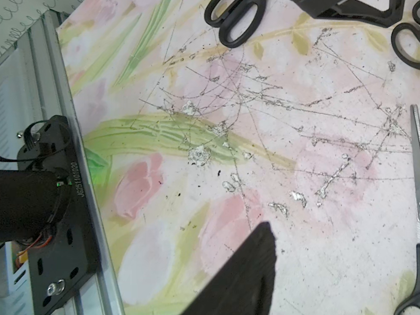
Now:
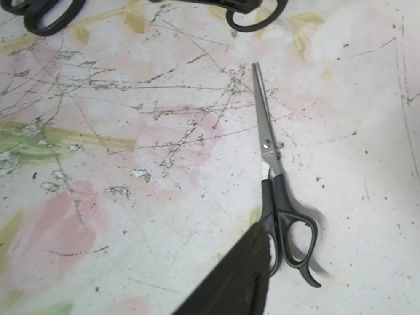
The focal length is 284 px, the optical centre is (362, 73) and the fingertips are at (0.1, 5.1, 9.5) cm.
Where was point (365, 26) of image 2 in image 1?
out of view
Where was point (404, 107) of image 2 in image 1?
out of view
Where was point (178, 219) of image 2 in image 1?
[329, 255]
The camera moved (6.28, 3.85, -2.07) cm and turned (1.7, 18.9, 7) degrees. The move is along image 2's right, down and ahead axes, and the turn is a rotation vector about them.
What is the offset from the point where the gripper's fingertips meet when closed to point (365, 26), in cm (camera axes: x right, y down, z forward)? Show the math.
Same point in image 1: out of view, so can't triangulate
Estimated depth ≈ 25.7 cm
Right of the camera ≈ 0.2 cm
Down from the camera ≈ -4.0 cm
Offset = (right, down, depth) − fingertips = (0.2, -4.0, 25.7) − (0.1, 5.1, 9.5) = (0.1, -9.1, 16.2) cm
If I closed now, would that point be between the fingertips? no
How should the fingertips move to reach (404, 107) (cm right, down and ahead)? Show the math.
Same point in image 1: out of view, so can't triangulate
Estimated depth ≈ 23.3 cm
Right of the camera ≈ 3.4 cm
Down from the camera ≈ 2.6 cm
Offset = (right, down, depth) − fingertips = (3.4, 2.6, 23.3) − (0.1, 5.1, 9.5) = (3.3, -2.5, 13.8) cm
If I closed now, would that point be between the fingertips? no
